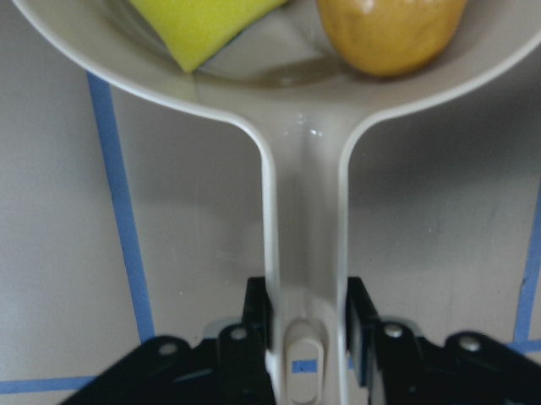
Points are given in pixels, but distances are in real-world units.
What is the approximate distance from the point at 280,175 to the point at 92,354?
0.598 ft

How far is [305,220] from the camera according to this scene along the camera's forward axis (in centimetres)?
15.4

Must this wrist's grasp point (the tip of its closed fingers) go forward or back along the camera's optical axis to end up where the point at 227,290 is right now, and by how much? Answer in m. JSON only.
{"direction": "forward", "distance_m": 0.074}

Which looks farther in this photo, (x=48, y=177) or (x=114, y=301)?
(x=114, y=301)

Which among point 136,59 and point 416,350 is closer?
point 416,350

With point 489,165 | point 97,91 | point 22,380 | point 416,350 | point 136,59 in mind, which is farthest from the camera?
point 22,380

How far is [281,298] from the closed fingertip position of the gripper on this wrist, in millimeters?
14

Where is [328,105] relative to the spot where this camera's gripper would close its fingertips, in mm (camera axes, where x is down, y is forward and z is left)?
(-79, 5, -10)

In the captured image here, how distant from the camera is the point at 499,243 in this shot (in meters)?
0.233

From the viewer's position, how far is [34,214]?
212 millimetres

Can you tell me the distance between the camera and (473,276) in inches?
9.43

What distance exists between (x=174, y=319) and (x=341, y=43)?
17.9 centimetres

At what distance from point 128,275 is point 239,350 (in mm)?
147

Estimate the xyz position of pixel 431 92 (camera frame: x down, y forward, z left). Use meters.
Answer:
(-0.040, 0.144, -0.056)

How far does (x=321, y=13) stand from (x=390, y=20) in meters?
0.030

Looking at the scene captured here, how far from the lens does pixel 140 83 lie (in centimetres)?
14.3

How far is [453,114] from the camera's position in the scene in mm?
207

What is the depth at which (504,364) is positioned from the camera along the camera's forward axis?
9.4 centimetres

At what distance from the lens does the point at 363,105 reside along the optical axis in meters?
0.153

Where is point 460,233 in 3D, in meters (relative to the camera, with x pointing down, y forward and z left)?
(0.018, 0.230, -0.106)

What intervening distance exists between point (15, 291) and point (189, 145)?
13.5 cm

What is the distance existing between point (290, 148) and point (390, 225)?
0.329 feet

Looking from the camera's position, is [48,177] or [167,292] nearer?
[48,177]

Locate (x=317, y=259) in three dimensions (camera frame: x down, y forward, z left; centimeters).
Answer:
(2.3, 15.4, -1.6)

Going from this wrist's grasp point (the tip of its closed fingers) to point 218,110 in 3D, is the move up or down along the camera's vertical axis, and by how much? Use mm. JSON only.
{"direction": "up", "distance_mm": 71}

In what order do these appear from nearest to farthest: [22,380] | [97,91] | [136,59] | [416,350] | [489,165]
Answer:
[416,350], [136,59], [97,91], [489,165], [22,380]

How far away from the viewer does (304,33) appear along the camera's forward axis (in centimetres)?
18.5
